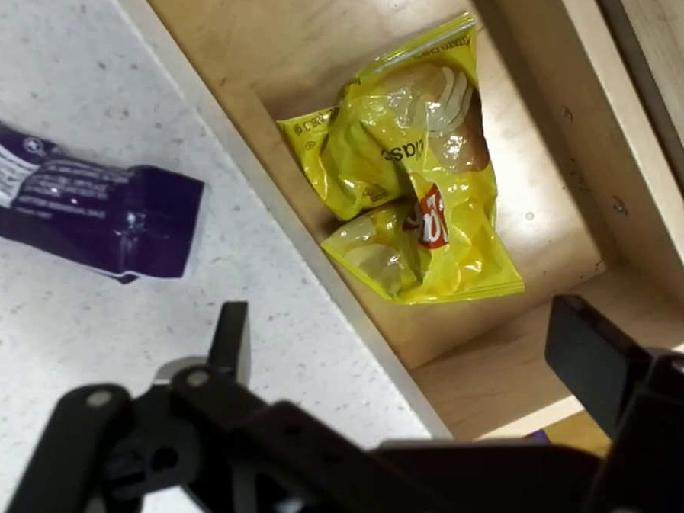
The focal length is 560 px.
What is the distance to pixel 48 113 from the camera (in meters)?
0.192

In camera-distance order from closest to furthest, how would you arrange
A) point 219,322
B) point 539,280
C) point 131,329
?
point 219,322 < point 131,329 < point 539,280

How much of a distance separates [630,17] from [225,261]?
7.46 inches

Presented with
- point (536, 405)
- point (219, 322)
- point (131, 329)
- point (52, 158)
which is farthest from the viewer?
point (536, 405)

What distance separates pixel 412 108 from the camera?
0.332m

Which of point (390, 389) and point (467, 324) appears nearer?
point (390, 389)

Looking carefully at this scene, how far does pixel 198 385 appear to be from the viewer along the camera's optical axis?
0.110 metres

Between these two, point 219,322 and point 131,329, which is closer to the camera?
point 219,322

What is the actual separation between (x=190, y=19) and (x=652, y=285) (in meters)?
0.325

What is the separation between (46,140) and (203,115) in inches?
2.16

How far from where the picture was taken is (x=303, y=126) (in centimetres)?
35.4

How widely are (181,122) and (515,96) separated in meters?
0.233

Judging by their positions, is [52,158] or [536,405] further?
[536,405]

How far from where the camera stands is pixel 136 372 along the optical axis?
233 mm

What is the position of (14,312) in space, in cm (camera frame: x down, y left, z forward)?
(2.3, 13.4, 21.8)

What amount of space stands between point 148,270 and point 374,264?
195mm

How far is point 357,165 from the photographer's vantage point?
354mm

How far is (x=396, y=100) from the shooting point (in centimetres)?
33.3

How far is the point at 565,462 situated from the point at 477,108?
0.899 ft

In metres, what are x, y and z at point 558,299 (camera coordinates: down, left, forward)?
(0.012, -0.060, 0.162)

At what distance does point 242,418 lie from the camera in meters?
0.096

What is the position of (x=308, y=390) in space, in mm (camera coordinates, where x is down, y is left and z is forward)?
(58, 15, 242)

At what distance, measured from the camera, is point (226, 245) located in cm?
21.5
